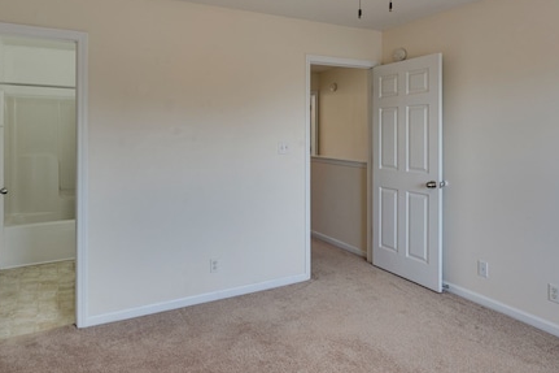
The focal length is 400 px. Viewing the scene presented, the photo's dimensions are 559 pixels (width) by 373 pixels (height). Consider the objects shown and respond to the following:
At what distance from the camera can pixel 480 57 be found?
310 centimetres

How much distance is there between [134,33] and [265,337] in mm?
2295

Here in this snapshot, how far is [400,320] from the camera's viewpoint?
2.97 metres

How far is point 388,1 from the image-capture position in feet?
9.99

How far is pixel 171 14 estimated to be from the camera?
114 inches

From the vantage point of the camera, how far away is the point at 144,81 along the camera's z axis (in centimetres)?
283

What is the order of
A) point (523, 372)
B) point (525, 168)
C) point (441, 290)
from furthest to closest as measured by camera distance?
point (441, 290)
point (525, 168)
point (523, 372)

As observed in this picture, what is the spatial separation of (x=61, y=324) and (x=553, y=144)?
358 centimetres

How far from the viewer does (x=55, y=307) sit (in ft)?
10.3

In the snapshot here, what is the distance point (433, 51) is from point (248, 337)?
2758mm

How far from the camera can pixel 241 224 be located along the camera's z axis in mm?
3371

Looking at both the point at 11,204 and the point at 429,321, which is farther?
the point at 11,204

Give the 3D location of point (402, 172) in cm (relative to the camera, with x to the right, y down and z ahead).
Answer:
(112, -14, 370)

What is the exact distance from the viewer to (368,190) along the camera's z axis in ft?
13.6

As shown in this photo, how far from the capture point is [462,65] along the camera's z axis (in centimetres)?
324

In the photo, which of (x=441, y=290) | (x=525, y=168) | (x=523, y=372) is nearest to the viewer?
(x=523, y=372)

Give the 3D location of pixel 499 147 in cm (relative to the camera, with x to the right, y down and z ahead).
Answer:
(164, -30, 303)

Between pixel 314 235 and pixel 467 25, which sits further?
pixel 314 235

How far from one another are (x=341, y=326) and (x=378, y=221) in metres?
1.42

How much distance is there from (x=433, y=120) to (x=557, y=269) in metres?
1.36

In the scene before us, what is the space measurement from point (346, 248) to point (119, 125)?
2949 millimetres

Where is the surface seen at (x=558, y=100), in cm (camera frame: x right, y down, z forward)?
(182, -57, 265)

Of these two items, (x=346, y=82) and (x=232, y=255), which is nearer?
(x=232, y=255)
